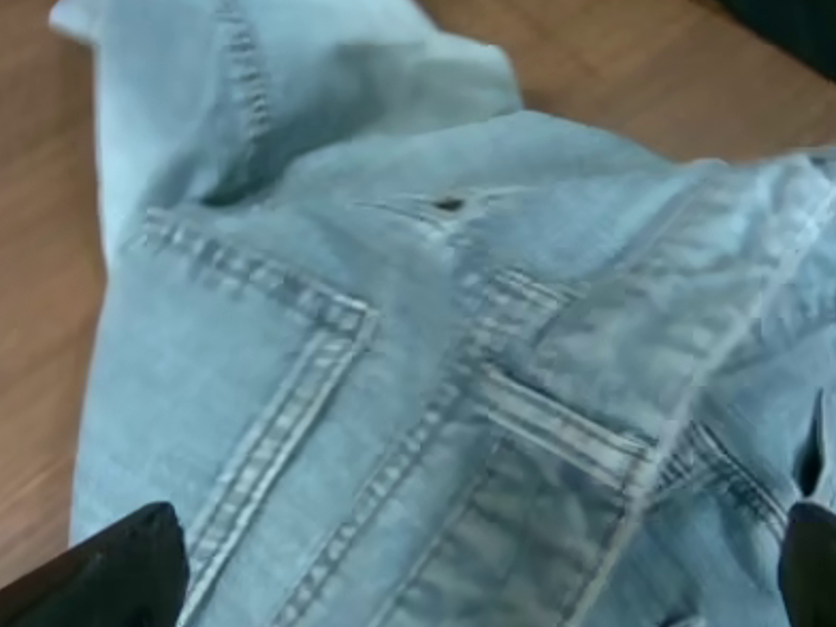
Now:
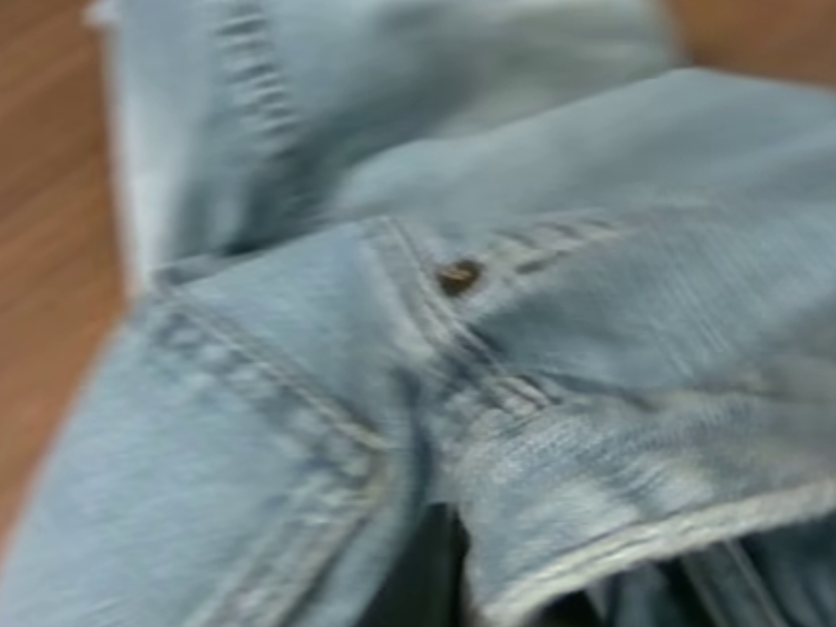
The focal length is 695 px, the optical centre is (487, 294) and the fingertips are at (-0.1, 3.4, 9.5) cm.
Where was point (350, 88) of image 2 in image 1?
[310, 98]
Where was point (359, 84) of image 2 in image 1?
[316, 96]
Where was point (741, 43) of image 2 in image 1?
[558, 98]
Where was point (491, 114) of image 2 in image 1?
[397, 128]
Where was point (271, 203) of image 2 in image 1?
[235, 176]
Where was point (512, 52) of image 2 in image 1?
[416, 87]
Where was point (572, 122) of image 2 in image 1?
[457, 139]
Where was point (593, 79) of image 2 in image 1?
[468, 112]
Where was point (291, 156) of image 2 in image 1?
[259, 142]
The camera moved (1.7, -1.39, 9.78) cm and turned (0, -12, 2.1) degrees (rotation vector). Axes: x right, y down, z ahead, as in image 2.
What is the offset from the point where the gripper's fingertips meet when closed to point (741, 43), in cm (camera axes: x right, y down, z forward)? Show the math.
Same point in image 1: (558, 98)
Lens distortion: small
Without the rotation = (558, 98) rotated by (0, 12, -2.1) degrees = (703, 84)
Shift in y = 84 - 43 = 41 px
Pixels from centre = 84 - 294 = -210 px
Depth = (focal length × move down - pixels from centre × move ahead) / shift = (695 × (-1.39) - (-210) × 9.78) / 41 = (-966.05 - (-2053.8)) / 41 = 1087.75 / 41 = 26.5 cm
Right of the camera = (x - centre x) × depth / focal length = (741 - 487) × 26.5 / 695 = 9.7 cm
Down from the camera = (y - centre y) × depth / focal length = (43 - 294) × 26.5 / 695 = -9.6 cm
Offset = (right, down, depth) - fingertips = (9.7, -9.6, 26.5) - (-0.1, 3.4, 9.5) = (9.8, -13.0, 17.0) cm
If I closed now, would that point be between the fingertips? no
